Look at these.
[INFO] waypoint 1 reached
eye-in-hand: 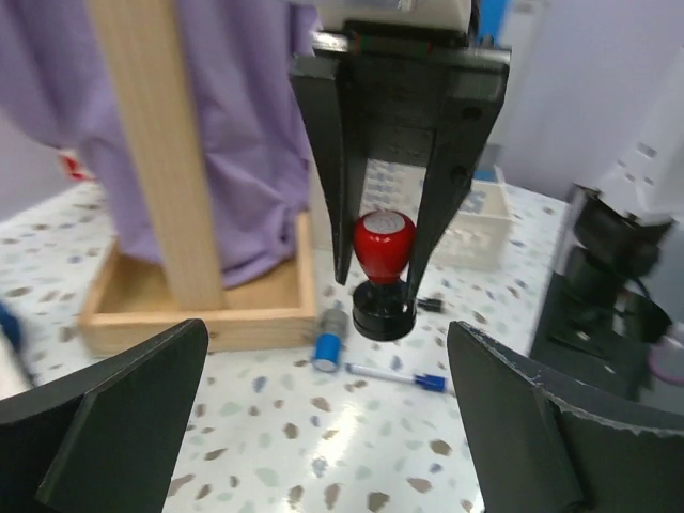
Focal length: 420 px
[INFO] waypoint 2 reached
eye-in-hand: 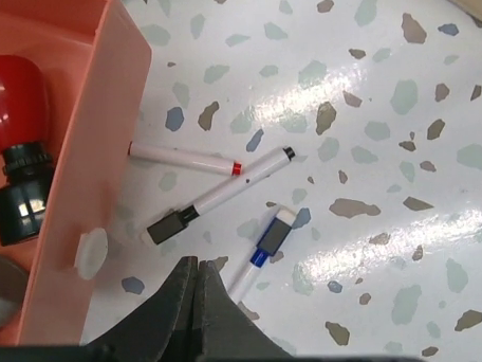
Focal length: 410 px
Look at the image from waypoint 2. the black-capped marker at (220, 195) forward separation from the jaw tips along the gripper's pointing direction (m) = 0.096
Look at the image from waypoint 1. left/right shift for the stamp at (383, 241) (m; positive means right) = 0.027
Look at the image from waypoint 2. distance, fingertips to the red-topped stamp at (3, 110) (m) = 0.104
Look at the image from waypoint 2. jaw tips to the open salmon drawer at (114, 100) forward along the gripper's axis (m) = 0.053
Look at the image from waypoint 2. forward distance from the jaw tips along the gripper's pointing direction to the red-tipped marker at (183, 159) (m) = 0.115
